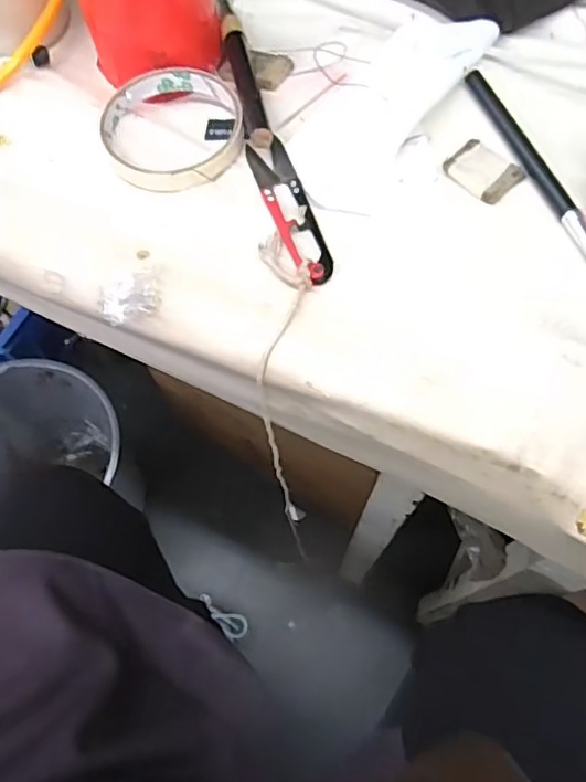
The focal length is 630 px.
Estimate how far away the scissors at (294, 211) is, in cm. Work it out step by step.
Edge pixels: (263, 146), (320, 285)
Actual size parallel to the image plane ≈ 8.3 cm
Size in pixels = √((320 − 263)² + (285 − 146)²) = 150 px
Distance = focal length × actual size / size in pixels = 630 × 8.3 / 150 = 34.9 cm
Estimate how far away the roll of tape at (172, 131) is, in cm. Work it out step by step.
Edge pixels: (100, 131), (244, 131)
Actual size parallel to the image plane ≈ 8.4 cm
Size in pixels = 244 − 100 = 144 px
Distance = focal length × actual size / size in pixels = 630 × 8.4 / 144 = 36.8 cm
